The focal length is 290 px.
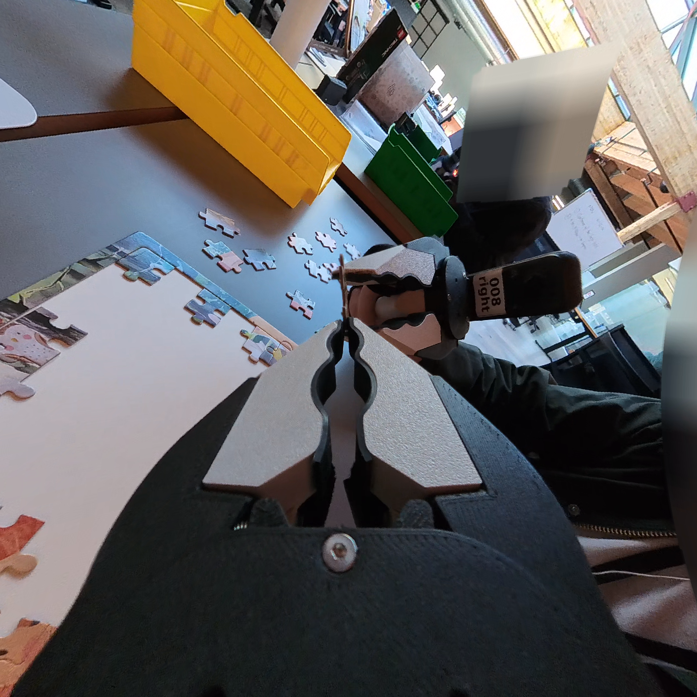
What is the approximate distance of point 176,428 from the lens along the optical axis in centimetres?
21.6

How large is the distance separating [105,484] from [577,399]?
20.24 inches

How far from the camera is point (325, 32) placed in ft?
11.176

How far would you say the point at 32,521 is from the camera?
0.152 m

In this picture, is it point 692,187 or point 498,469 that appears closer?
point 498,469

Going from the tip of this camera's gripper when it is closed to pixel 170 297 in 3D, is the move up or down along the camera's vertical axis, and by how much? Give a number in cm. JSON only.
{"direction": "up", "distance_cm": 3.2}

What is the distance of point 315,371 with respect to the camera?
3.85 inches

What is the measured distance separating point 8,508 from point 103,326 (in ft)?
0.393

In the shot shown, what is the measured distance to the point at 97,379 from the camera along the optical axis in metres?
0.200

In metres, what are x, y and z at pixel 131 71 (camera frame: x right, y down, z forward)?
(-0.286, -0.366, 0.386)

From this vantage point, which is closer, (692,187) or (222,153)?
(222,153)

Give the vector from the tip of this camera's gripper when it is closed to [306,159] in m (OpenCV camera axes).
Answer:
(-0.059, -0.259, 0.269)

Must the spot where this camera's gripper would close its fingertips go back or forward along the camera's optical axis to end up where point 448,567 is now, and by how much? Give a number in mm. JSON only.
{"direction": "back", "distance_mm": 105}

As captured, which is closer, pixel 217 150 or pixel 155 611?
pixel 155 611

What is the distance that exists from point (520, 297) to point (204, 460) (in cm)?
25.1

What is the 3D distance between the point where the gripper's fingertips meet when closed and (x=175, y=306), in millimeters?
191

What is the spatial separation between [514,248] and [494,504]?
1.271 m

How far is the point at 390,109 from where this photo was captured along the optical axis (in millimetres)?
1301

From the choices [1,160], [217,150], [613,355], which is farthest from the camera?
[613,355]

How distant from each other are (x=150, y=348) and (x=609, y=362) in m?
1.920

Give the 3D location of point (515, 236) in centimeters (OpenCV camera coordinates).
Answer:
(61.5, -41.1, 107.7)

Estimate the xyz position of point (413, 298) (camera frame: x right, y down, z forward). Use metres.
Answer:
(0.055, -0.043, 0.247)

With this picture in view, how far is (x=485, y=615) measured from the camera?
0.043 m

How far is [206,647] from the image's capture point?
41 mm

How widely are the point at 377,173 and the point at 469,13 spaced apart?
21.970 feet

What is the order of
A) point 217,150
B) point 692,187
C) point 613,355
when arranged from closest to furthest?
point 217,150, point 613,355, point 692,187

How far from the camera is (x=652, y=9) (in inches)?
167.19
